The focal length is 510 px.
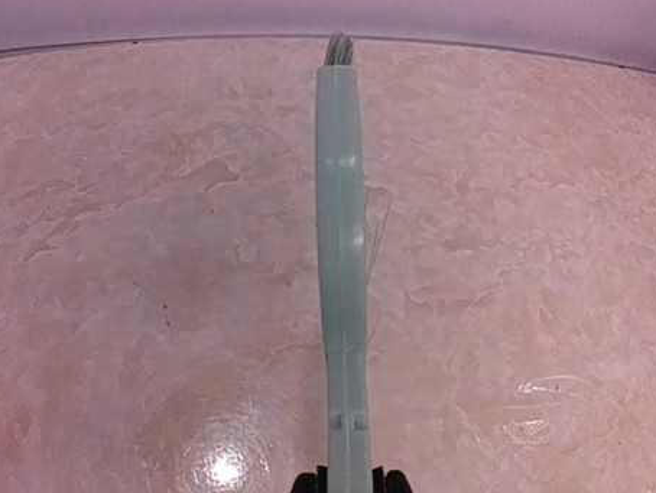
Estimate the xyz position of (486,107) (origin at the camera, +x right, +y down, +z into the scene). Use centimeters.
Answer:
(16.4, -14.4, 49.9)

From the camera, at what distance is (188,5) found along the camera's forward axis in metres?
0.494

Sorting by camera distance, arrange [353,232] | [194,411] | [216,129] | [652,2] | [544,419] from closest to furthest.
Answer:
[353,232]
[194,411]
[544,419]
[216,129]
[652,2]

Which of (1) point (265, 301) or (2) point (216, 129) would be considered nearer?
(1) point (265, 301)

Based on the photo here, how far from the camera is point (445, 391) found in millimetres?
323

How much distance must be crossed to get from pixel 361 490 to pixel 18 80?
51.7 cm

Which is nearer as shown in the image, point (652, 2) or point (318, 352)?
point (318, 352)

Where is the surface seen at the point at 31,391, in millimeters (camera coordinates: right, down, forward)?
(-189, 92, 279)

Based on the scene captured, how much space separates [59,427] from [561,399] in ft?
1.102

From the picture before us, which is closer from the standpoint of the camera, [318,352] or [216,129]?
[318,352]

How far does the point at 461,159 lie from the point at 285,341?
9.34 inches

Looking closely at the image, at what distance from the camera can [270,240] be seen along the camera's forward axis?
1.213ft

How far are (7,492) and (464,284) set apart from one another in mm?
344

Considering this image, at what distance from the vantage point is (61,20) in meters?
0.470

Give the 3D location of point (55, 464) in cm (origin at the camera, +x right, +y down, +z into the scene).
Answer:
(-16.4, 13.1, 25.8)

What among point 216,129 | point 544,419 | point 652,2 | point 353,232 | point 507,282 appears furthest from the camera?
point 652,2

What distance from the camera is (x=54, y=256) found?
1.099 ft

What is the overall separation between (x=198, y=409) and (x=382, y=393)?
0.379 feet

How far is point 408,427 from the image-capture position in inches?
12.05

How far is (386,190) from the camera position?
0.413 meters

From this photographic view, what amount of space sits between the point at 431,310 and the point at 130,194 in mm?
242

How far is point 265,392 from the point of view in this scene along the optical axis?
1.005 feet

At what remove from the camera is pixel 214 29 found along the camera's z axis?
527 mm
